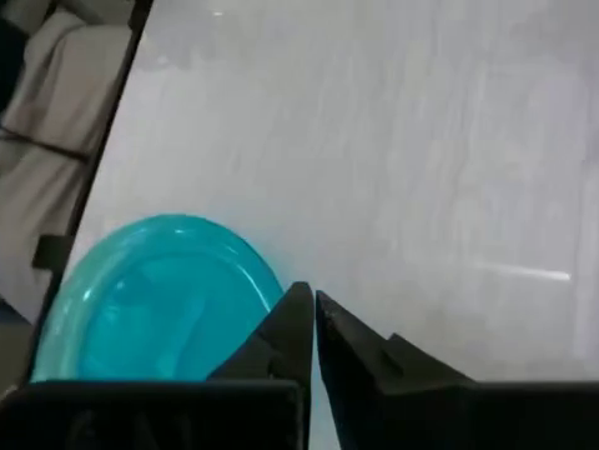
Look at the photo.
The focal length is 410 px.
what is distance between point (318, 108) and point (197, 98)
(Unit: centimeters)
8.7 cm

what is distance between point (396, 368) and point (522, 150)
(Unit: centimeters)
15.6 cm

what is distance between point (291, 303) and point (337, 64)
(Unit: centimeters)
17.6 cm

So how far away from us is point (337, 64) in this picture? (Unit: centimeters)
22.8 cm

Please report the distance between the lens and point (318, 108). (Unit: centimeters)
22.6 cm

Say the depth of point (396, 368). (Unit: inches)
2.5 in

